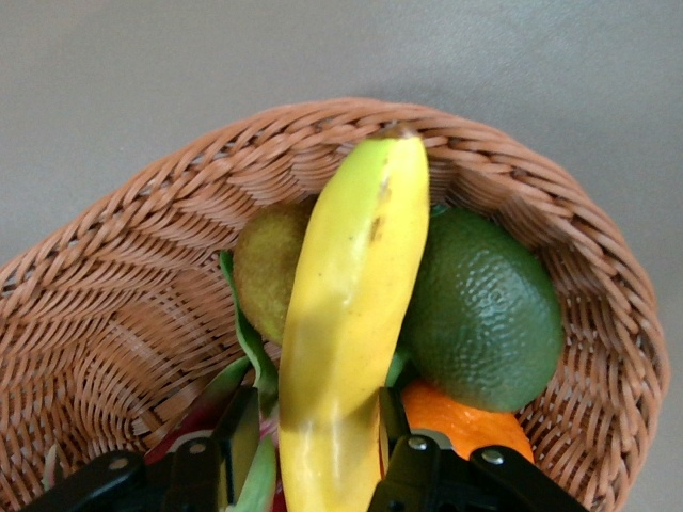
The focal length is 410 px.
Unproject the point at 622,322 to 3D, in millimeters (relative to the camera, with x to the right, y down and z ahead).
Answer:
(103, 24, 152)

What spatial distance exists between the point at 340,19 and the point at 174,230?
12.6cm

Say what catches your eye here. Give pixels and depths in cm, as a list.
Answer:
- banana (347, 320): 13.8 cm
- small yellow-green fruit (265, 261): 17.8 cm
- green round fruit (485, 309): 15.2 cm
- orange fruit (464, 421): 17.4 cm

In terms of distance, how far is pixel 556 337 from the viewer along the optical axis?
0.157 m

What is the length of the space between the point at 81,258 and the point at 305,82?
0.130m

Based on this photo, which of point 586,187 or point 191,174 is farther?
point 586,187

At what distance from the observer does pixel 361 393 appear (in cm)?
14.7

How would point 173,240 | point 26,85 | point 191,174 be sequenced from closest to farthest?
point 191,174
point 173,240
point 26,85

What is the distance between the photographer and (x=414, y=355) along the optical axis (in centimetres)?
17.1

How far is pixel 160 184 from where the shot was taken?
155mm

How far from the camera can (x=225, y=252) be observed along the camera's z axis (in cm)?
20.9

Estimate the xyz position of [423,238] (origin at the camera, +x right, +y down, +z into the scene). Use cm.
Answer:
(2.8, -0.7, 14.5)

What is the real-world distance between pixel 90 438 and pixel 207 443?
0.187m

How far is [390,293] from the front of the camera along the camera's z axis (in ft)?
0.462

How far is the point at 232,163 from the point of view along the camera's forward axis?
15.0cm

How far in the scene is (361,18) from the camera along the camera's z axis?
19.4cm

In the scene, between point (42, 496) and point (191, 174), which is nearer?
point (42, 496)

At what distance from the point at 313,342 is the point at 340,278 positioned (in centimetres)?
2.5
